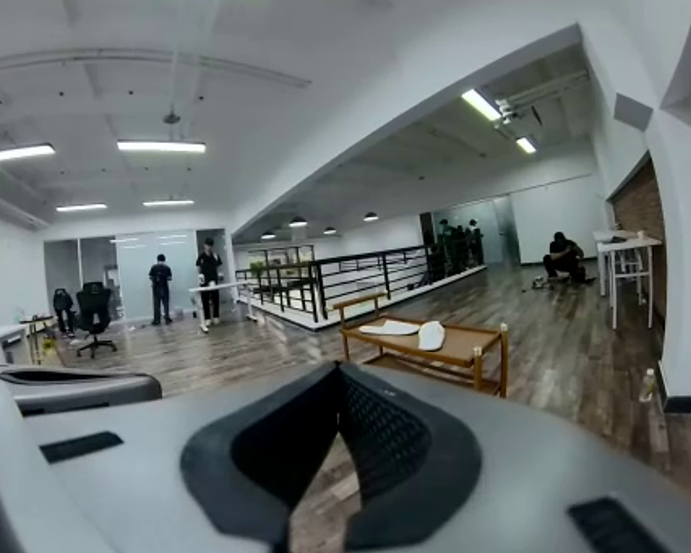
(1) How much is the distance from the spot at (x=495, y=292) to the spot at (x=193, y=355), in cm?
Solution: They're about 479 cm apart.
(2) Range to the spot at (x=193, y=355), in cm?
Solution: It's 283 cm away.
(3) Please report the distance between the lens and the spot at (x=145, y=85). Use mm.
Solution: 2067 mm from the camera.
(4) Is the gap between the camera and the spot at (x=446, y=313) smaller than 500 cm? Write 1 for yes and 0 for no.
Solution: 1
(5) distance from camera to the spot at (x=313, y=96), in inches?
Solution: It's 103 in away.
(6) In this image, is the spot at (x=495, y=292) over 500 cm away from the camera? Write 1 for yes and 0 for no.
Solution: 0
